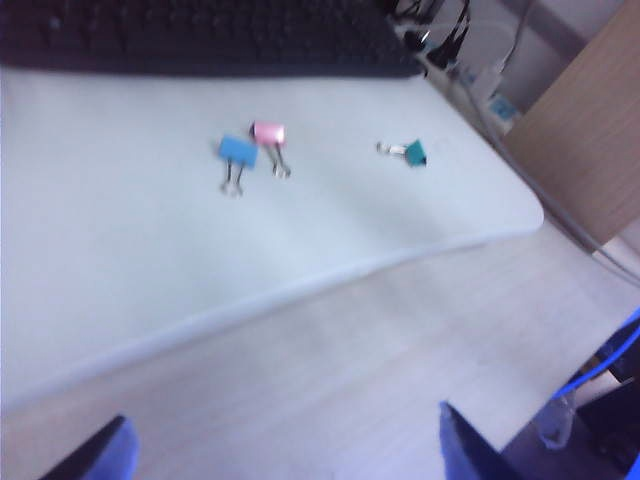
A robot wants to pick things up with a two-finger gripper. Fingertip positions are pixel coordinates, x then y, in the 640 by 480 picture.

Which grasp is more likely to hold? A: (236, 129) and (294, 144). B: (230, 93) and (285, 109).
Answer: A

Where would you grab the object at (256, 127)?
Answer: [[242, 132], [289, 140]]

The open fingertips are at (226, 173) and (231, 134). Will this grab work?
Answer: Yes

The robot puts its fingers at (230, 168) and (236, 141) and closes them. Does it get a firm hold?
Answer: Yes

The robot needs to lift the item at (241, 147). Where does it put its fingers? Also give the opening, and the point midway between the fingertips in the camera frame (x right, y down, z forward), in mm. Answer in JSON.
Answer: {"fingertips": [[198, 145], [272, 166]], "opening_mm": 54, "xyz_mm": [-65, -60, 323]}

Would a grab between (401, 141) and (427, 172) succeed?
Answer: Yes

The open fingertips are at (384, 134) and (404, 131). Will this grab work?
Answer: No

